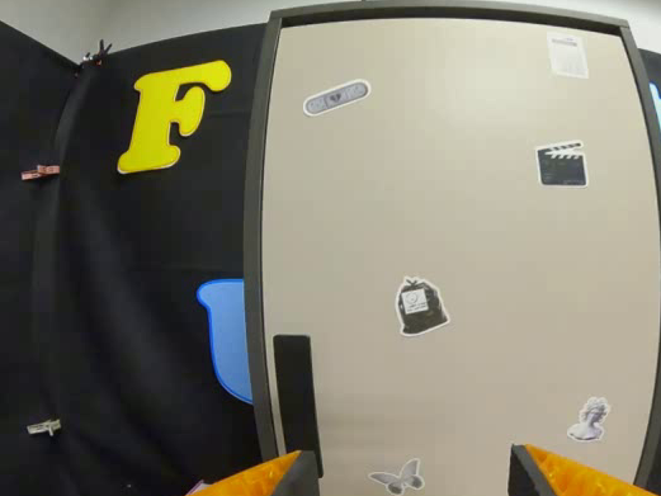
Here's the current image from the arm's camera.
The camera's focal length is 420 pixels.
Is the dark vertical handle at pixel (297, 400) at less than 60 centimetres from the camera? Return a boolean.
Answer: true
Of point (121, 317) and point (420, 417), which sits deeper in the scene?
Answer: point (121, 317)
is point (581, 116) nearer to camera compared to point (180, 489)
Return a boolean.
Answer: true
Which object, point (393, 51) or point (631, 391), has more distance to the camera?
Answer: point (393, 51)
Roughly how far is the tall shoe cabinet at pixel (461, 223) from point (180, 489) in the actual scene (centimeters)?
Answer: 91 centimetres
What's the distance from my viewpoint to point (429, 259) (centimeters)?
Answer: 31 centimetres
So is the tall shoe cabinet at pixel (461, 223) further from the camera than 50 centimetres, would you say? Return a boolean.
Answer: false
